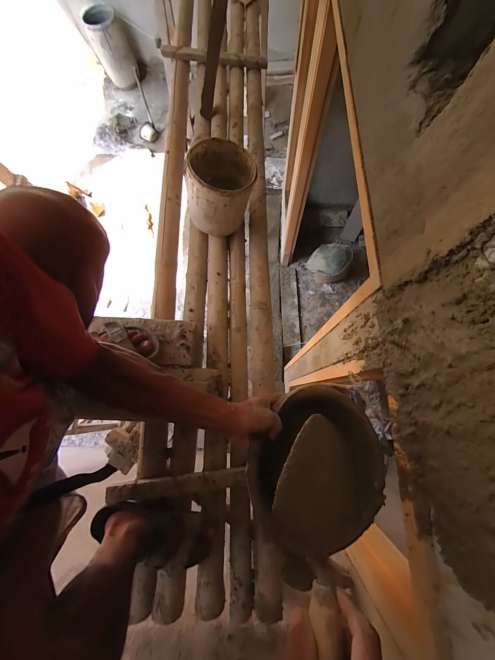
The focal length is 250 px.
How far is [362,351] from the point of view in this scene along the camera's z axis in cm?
59.2

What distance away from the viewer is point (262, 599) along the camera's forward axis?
1.914 feet

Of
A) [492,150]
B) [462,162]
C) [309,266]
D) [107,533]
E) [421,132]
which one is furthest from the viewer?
[309,266]

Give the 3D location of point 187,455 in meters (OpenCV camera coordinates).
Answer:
(-0.148, 0.310, 0.658)

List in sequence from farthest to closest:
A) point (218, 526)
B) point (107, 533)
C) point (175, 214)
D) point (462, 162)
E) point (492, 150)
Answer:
point (175, 214), point (218, 526), point (107, 533), point (462, 162), point (492, 150)

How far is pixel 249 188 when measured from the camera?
0.628 meters

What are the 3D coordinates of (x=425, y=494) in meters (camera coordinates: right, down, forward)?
(0.274, 0.247, 0.384)

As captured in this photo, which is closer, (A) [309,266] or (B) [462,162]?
(B) [462,162]

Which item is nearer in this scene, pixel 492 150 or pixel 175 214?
pixel 492 150

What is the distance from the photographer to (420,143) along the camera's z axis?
1.195ft

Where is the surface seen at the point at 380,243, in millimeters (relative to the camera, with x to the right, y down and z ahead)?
(280, -184, 490)

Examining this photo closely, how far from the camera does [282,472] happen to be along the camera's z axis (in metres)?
0.298

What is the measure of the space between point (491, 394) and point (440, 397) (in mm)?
80

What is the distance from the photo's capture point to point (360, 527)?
42.3 centimetres

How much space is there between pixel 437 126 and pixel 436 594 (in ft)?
2.221

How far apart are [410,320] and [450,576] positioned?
35.4cm

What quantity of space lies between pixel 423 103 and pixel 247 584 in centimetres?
99.6

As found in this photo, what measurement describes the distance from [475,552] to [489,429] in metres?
0.148

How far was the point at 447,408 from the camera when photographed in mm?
332

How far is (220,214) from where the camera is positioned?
26.99 inches

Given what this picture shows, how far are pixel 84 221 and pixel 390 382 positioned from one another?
0.551 m

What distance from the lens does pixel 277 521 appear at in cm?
39.8

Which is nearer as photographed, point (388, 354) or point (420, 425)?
point (420, 425)
